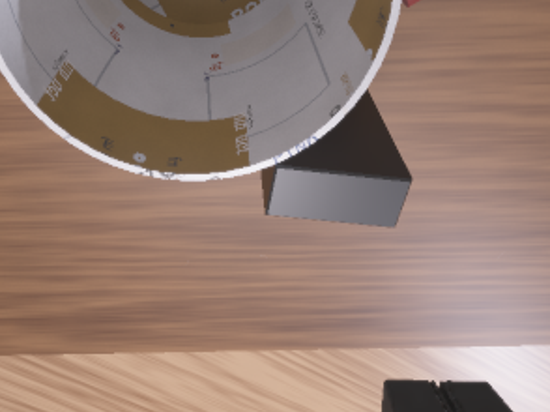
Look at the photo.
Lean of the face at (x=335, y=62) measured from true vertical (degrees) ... 2 deg
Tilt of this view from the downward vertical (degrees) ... 37 deg
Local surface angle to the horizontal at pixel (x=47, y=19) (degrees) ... 86 deg
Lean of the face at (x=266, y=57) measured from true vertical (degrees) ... 10 deg
